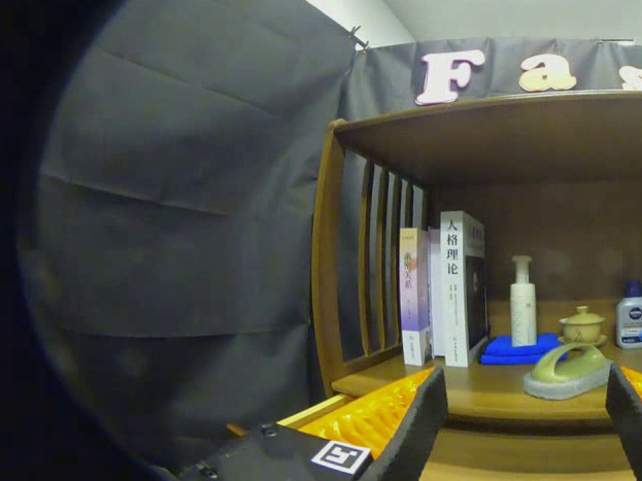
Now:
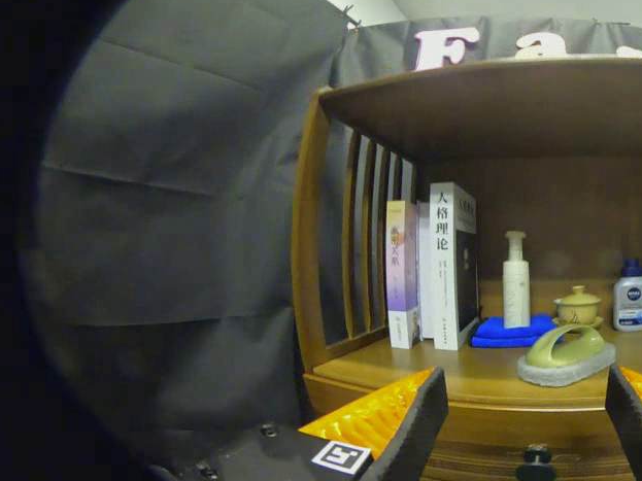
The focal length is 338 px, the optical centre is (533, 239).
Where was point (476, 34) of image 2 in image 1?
[482, 57]
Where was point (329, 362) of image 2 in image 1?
[345, 377]
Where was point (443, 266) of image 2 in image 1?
[454, 289]
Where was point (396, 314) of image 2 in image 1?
[409, 333]
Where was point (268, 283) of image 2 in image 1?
[283, 301]
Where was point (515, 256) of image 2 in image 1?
[522, 279]
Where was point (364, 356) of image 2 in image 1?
[379, 372]
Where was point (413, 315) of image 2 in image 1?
[426, 334]
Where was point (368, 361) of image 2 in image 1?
[382, 376]
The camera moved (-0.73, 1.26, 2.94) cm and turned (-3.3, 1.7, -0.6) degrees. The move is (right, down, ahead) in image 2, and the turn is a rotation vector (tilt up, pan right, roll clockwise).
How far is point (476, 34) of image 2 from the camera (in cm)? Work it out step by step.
In image 1: (482, 57)
Lens distortion: too large to triangulate
Depth ≈ 115.0 cm
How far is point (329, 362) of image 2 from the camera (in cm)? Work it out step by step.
In image 1: (345, 377)
Lens distortion: too large to triangulate
Depth ≈ 33.7 cm
